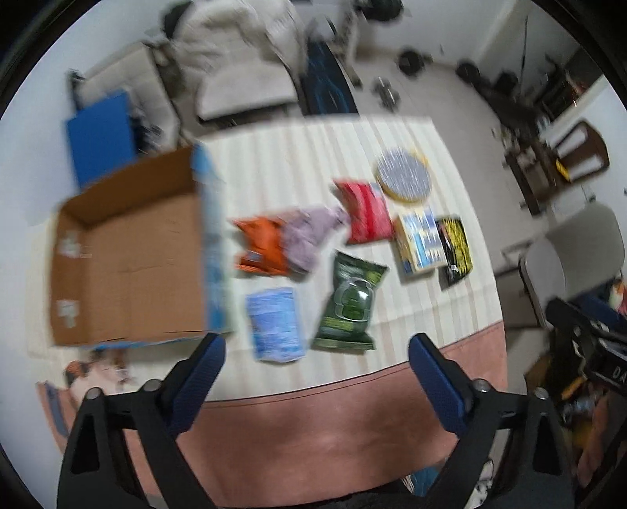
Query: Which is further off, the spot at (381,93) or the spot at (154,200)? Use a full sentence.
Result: Comparing the spot at (154,200) and the spot at (381,93), the more distant object is the spot at (381,93).
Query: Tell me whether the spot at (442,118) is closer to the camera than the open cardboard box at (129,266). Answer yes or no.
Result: No
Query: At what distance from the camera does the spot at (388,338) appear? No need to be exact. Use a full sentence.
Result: In camera coordinates, the spot at (388,338) has a depth of 32cm.
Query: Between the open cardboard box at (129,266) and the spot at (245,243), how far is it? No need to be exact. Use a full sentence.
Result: The distance separating the spot at (245,243) and the open cardboard box at (129,266) is roughly 20cm.
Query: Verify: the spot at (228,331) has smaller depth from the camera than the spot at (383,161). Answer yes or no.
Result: Yes
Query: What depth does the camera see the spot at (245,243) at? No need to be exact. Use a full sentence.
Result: The estimated depth of the spot at (245,243) from the camera is 34cm.
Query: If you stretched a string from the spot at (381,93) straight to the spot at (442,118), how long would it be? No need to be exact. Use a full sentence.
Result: The spot at (442,118) lies at a distance from the spot at (381,93) of about 49cm.
